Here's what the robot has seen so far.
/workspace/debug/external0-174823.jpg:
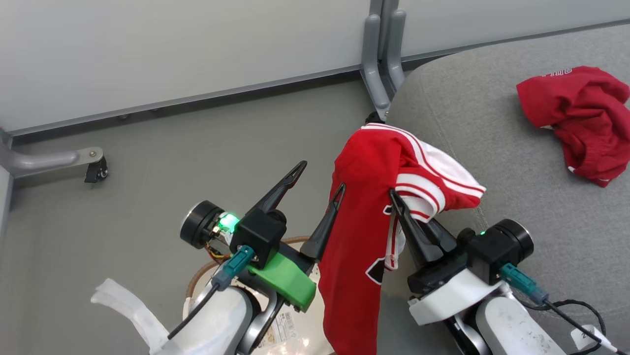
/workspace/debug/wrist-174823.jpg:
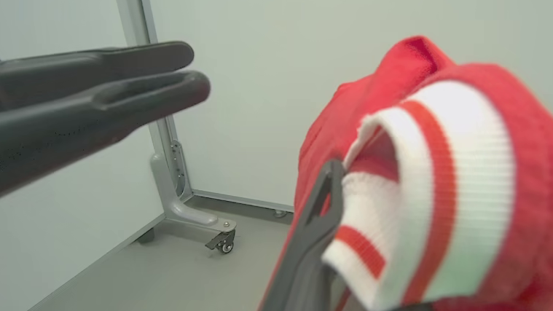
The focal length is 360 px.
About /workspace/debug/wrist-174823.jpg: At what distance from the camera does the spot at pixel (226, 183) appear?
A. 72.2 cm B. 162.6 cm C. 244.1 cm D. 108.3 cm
D
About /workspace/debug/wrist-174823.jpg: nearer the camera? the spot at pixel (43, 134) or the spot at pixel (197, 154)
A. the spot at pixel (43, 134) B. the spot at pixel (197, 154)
A
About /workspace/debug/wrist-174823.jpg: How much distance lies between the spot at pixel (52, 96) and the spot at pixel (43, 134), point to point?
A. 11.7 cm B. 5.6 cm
B
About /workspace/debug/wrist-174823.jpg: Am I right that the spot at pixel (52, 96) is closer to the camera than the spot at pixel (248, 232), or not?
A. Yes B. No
A
